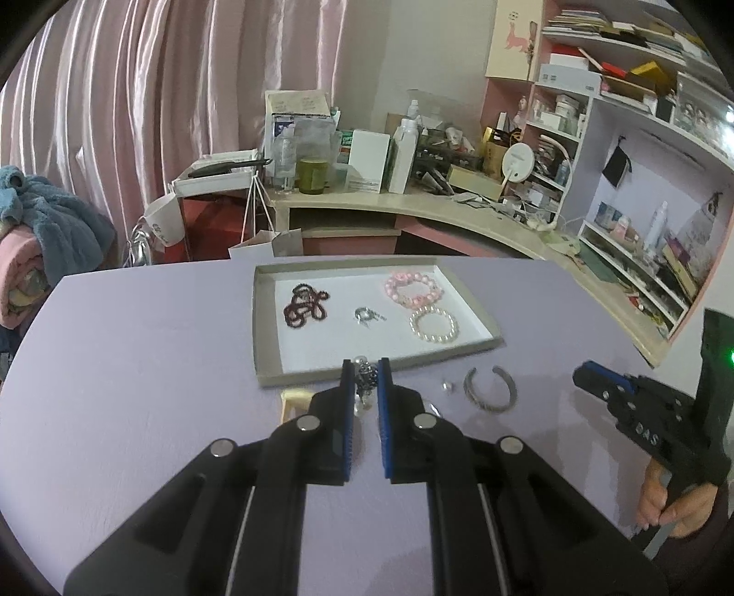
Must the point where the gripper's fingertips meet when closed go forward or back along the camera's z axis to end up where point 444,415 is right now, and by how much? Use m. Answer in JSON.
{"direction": "forward", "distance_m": 0.139}

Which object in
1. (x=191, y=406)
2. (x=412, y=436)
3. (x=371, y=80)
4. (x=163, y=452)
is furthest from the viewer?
(x=371, y=80)

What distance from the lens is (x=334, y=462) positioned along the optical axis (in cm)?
6.6

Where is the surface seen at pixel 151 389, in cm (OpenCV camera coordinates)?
(-23.3, 9.7, 22.8)

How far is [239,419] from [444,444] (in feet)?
0.75

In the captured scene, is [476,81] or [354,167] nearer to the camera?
[354,167]

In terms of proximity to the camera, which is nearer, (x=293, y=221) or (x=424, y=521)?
(x=424, y=521)

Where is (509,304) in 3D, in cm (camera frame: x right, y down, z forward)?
(24.8, 0.8, 44.4)

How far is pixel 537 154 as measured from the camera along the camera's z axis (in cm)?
85.1

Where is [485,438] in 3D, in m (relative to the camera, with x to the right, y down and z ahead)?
(0.124, 0.144, 0.249)

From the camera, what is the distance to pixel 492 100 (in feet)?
3.25

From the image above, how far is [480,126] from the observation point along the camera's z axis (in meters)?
1.05

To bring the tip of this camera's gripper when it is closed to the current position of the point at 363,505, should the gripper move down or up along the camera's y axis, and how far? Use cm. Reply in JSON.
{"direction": "down", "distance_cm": 13.6}

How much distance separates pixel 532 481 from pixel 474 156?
1.27 m

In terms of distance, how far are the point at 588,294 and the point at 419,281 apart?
479 millimetres

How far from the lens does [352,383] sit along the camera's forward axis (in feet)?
0.34

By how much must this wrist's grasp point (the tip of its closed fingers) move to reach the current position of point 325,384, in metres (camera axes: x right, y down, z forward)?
(-0.041, 0.053, 0.149)

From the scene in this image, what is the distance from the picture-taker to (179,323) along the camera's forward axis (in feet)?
1.01

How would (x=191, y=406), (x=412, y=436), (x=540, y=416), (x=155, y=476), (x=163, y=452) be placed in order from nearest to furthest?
1. (x=412, y=436)
2. (x=155, y=476)
3. (x=163, y=452)
4. (x=191, y=406)
5. (x=540, y=416)

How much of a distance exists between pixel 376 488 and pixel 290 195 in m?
0.70

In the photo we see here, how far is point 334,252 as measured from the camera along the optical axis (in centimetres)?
83.5

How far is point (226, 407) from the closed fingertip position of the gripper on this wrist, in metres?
0.19

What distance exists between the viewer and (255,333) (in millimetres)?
297

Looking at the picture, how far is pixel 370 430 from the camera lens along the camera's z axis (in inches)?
9.75

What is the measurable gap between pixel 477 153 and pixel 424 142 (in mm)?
296

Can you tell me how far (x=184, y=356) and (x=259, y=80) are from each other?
3.179 feet

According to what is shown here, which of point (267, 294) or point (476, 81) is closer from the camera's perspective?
point (267, 294)
